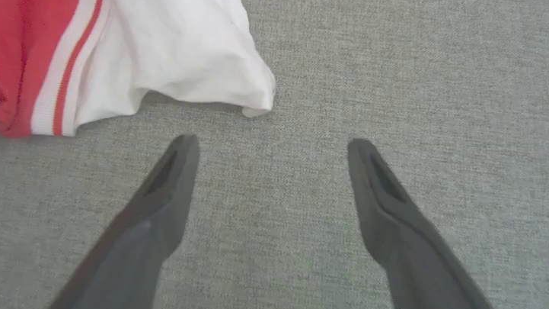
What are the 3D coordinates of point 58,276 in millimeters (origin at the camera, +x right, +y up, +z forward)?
(-84, -47, 148)

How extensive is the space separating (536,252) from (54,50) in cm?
21.5

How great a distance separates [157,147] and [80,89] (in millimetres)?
41

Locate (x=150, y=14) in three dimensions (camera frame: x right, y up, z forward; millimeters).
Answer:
(-47, 53, 136)

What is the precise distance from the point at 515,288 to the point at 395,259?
10.7cm

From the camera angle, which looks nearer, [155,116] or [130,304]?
[130,304]

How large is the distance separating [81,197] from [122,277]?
10.1 centimetres

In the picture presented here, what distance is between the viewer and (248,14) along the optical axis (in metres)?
0.17

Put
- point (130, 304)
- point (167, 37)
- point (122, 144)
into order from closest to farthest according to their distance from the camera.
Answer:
1. point (130, 304)
2. point (167, 37)
3. point (122, 144)

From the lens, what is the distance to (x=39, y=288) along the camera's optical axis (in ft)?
0.48

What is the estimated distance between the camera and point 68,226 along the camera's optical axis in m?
0.15

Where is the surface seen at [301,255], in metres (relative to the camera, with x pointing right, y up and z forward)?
(0.010, -0.039, 0.153)

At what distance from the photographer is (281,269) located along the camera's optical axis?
0.496 ft

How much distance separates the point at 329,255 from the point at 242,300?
0.04 m

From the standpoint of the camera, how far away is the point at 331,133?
0.16m

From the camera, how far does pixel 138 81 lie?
142mm

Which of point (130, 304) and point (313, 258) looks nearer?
point (130, 304)

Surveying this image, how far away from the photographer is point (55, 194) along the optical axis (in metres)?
0.15

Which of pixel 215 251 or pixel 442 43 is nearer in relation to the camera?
pixel 215 251

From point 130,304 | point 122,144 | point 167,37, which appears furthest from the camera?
point 122,144

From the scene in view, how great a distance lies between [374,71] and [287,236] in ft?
0.27

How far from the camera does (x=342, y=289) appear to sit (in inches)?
5.96

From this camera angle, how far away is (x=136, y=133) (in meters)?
0.16
